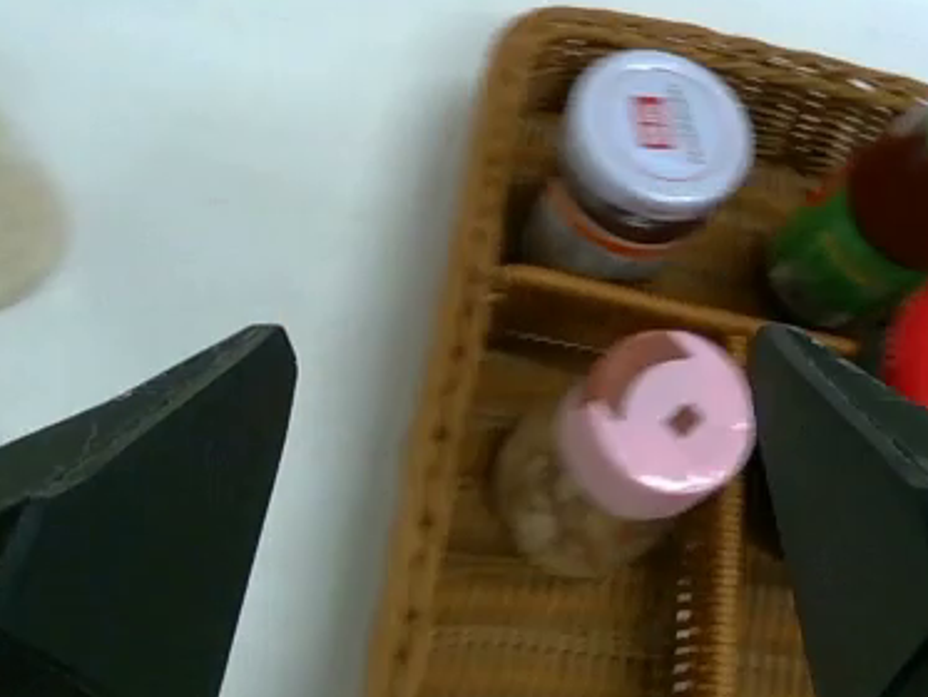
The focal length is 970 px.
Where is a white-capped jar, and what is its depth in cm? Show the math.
Position in the image: (658, 140)
Edge pixels: (611, 278), (684, 58)
Apparent span = √((684 − 611)² + (278 − 58)²) = 232 px
True span ≈ 8.1 cm
Depth = focal length × true span / apparent span = 970 × 8.1 / 232 = 33.9 cm
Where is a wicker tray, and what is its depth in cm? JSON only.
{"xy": [643, 693], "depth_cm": 33.4}
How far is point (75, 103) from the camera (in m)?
0.392
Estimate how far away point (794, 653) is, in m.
0.352
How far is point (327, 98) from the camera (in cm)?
42.0
